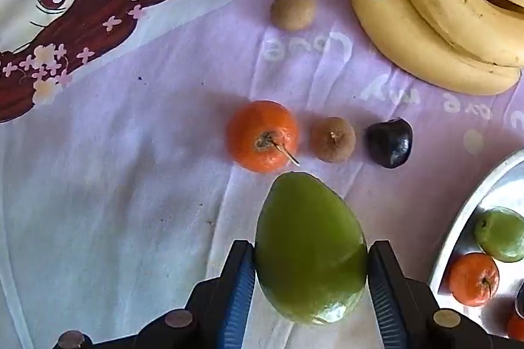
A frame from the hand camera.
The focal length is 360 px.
The green mango is where the cherry needs to go. Does it have to move closer to the camera or farther from the camera?

closer

How does the green mango compare with the tangerine in distance from the camera? Answer farther or closer.

closer

With respect to the camera, is the printed cloth at 74,202 moved farther or closer when it's brought to the green mango?

closer

